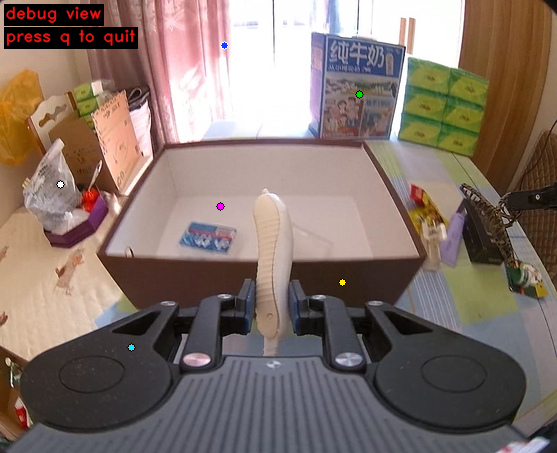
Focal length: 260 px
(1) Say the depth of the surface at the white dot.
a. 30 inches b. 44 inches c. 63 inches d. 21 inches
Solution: a.
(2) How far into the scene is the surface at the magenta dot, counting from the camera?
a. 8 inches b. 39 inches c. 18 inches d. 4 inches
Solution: c.
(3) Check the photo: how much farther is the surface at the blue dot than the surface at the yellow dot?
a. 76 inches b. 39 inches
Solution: b.
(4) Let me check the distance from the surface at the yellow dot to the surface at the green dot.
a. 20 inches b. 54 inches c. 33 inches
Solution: a.
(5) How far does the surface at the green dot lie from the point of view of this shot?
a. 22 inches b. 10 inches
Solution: a.
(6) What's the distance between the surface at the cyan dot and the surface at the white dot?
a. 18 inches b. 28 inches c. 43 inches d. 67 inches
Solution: c.
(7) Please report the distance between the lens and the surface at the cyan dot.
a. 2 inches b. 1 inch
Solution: a.
